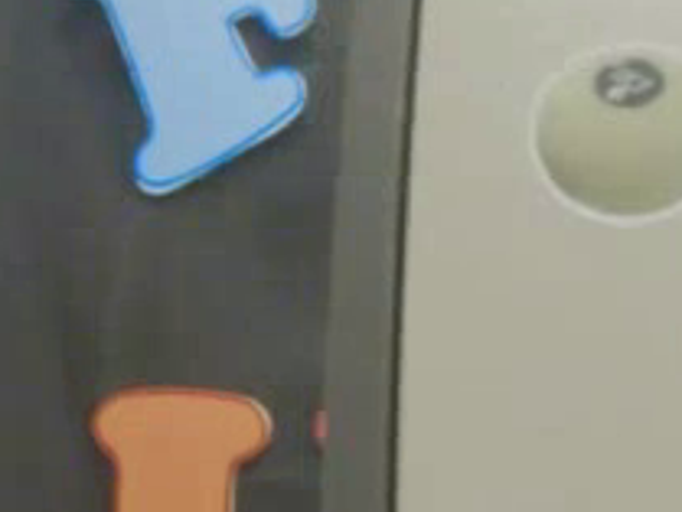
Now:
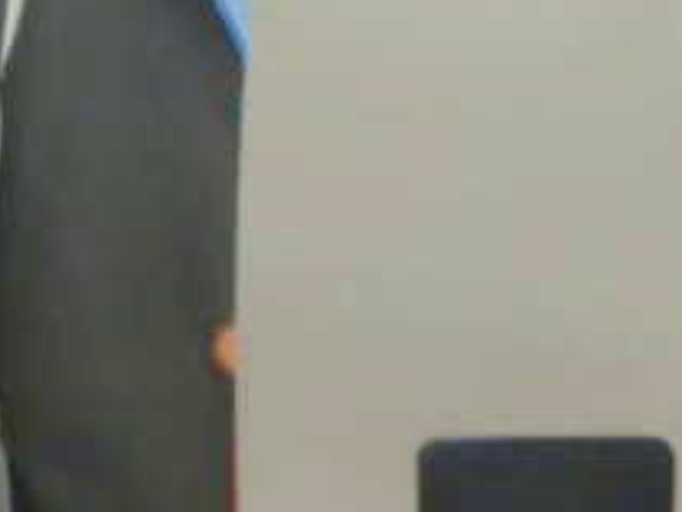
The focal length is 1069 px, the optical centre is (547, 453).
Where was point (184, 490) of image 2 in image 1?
out of view
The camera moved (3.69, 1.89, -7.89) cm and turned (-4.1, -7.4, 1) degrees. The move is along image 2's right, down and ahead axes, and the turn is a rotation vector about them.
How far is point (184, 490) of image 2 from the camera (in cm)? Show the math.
Match in image 1: out of view, so can't triangulate
Estimated depth: about 90.9 cm
